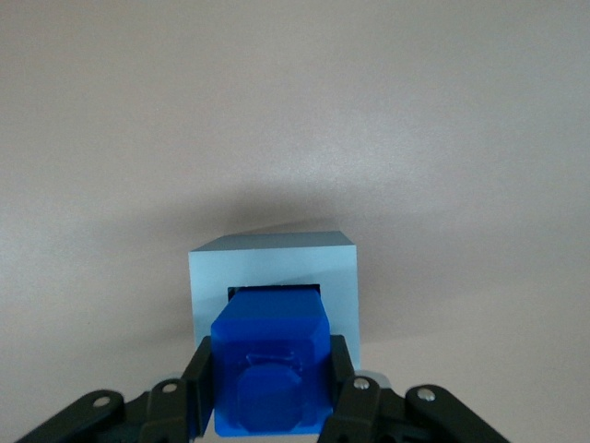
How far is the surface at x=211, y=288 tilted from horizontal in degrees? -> 3
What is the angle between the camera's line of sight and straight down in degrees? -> 3
